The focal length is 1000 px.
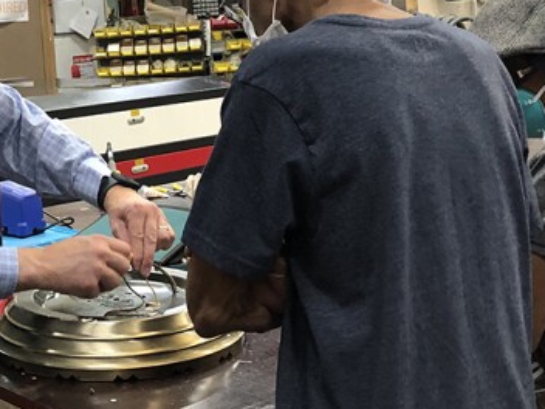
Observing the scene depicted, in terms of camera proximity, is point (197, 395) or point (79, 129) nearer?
point (197, 395)

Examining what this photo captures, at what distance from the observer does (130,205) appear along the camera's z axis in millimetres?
1900

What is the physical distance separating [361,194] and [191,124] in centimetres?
287

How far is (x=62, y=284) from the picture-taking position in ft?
5.04

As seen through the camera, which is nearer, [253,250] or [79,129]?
[253,250]

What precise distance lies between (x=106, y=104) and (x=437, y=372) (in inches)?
100

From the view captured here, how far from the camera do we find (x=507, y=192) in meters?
1.38

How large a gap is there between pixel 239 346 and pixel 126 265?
9.2 inches

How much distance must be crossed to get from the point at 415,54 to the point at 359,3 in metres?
0.18

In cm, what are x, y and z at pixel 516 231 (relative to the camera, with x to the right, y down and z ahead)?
(32, 3, 141)

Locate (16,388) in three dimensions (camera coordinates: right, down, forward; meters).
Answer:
(-0.38, 0.28, 1.50)

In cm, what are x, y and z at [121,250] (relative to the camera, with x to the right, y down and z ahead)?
(-24, 7, 159)

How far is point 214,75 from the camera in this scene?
5.32m

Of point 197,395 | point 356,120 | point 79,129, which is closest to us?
point 356,120

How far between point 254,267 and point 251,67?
0.83ft

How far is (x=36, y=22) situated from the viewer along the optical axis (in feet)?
21.9

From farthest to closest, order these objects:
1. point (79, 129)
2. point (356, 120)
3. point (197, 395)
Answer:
point (79, 129) → point (197, 395) → point (356, 120)

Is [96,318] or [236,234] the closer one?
[236,234]

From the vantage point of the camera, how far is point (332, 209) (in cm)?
125

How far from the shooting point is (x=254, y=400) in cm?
147

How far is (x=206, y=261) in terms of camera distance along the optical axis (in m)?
1.31

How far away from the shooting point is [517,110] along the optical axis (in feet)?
4.76

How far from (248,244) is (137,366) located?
35cm
